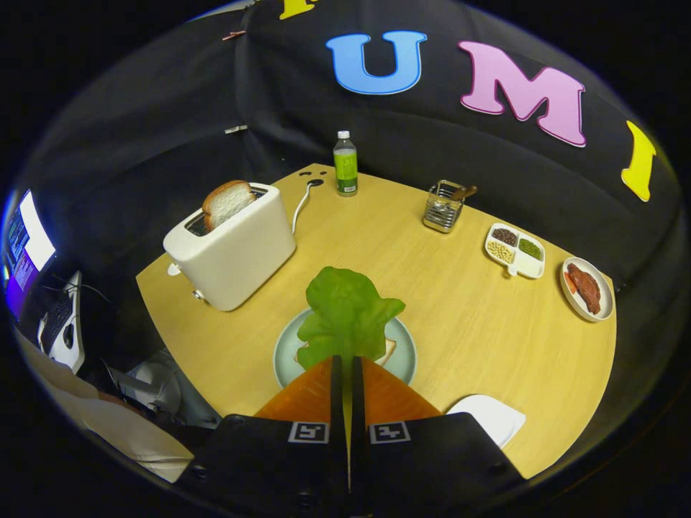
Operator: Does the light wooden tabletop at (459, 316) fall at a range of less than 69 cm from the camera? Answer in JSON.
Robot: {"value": true}
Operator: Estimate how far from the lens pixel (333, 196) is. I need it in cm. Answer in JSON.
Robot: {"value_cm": 67.5}
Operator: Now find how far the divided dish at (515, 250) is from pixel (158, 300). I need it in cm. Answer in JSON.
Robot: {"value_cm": 83.4}
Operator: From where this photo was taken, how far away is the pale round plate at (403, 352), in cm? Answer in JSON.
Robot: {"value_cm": 30.4}
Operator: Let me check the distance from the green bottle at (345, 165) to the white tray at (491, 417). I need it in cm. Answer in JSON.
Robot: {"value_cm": 69.5}
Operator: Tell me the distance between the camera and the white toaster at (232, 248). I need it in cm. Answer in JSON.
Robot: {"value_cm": 33.7}
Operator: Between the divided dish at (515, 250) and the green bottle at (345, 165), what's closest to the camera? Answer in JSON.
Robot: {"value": "divided dish"}
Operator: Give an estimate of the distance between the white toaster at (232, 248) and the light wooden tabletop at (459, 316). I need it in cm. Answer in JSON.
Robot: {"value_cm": 39.4}
